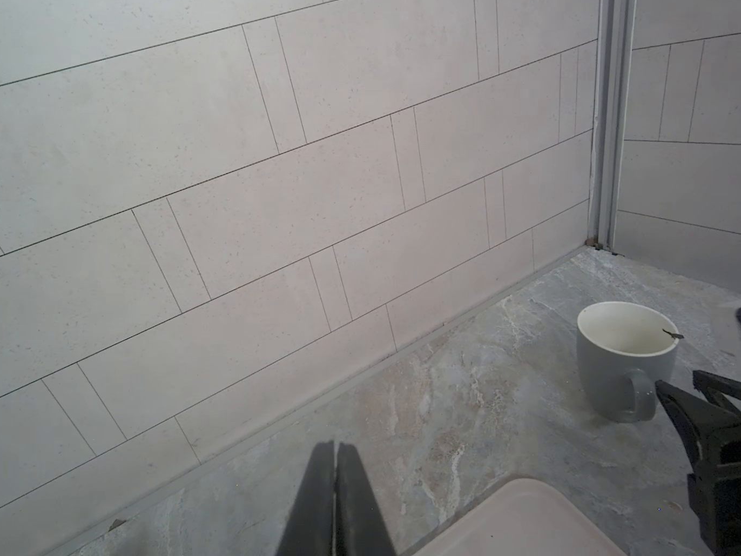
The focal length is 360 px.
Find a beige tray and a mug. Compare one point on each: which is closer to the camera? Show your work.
Beige tray: at (526, 521), depth ≈ 33.6 cm
Mug: at (626, 336), depth ≈ 38.4 cm
Depths: 33.6 < 38.4
Closer to the camera: beige tray
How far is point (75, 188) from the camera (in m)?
0.370
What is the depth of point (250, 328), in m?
0.492
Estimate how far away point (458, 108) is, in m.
0.522
